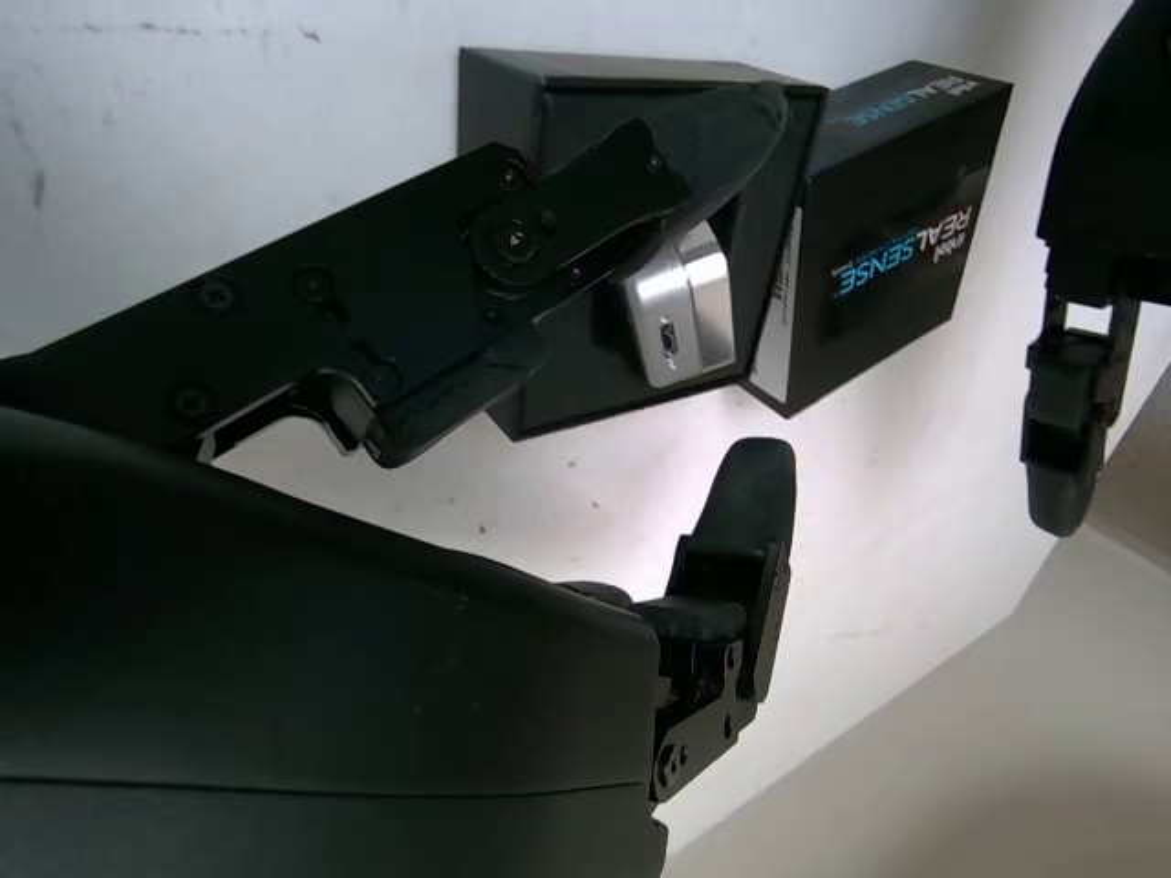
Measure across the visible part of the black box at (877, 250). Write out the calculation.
Physical size ≈ 11.4 cm
Edges: (836, 389), (932, 66)
Size in the image = sqrt((932 - 836)^2 + (389 - 66)^2) = 337 px
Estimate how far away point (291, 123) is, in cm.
15.5
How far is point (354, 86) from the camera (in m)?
0.158
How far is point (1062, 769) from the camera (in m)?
0.924
